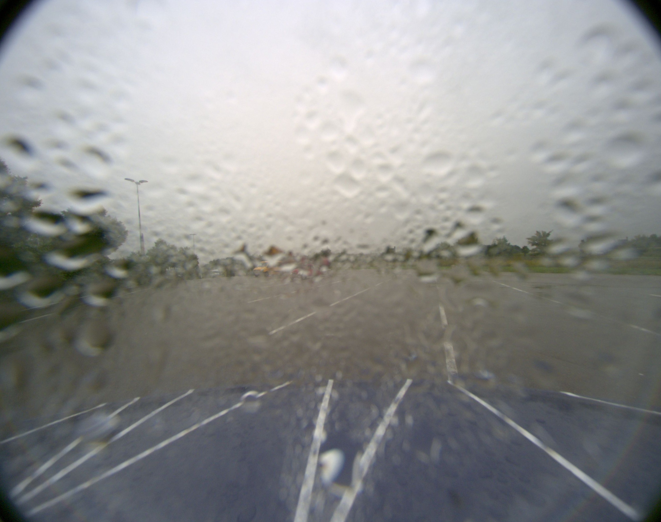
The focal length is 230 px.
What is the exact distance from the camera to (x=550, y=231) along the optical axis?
186 feet

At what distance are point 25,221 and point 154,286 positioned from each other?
11.3 meters

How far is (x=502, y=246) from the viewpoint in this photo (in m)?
71.4

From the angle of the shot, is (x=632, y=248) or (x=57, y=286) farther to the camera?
(x=632, y=248)

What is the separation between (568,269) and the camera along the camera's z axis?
18.6 meters

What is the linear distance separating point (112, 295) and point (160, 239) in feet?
58.2

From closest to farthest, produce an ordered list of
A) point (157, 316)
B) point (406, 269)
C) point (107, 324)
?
point (107, 324), point (157, 316), point (406, 269)

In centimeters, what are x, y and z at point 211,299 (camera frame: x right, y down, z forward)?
(-596, 192, 1164)

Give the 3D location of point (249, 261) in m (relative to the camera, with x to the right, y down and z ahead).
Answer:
(-18.72, 0.18, 54.35)

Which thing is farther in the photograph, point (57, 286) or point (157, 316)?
point (57, 286)

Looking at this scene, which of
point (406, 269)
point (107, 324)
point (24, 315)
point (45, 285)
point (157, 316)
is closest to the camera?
point (107, 324)

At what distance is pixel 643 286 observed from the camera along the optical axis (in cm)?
1078

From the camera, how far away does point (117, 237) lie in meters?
15.7

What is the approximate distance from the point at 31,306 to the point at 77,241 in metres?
5.94

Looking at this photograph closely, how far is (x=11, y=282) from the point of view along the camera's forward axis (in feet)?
30.4

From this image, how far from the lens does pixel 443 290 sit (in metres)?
12.3

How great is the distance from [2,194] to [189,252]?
4004 centimetres

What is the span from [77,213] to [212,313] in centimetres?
1534

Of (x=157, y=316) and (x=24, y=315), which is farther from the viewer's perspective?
(x=24, y=315)

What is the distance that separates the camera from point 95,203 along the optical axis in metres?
16.0

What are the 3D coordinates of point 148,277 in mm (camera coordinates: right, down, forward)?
(-17677, 1624, 22729)

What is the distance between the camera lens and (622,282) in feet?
40.5

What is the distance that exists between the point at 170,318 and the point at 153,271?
810 inches
